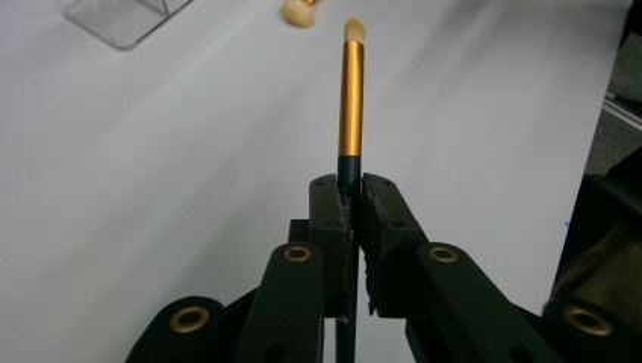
What is the distance between the brush at (x=350, y=97) and the spot at pixel (x=364, y=127), measured point to point, in meters? Number only.

0.138

What is the distance between the spot at pixel (x=76, y=150) and the spot at pixel (x=420, y=132), measured point to point, in meters? Number only.

0.218

What is the distance between the spot at pixel (x=227, y=248) and the spot at pixel (x=190, y=191), measured point to point, in meters? Number only.

0.041

What is the distance between the spot at pixel (x=494, y=210) and the spot at pixel (x=134, y=251), measured point to point, in meters? Number only.

0.219

For this image, determine the depth of the brush at (x=350, y=97). Report lengths in meters. Number only.

0.091

Is it the spot at pixel (x=227, y=248) or the spot at pixel (x=420, y=132) that's closer to the camera?

spot at pixel (x=227, y=248)

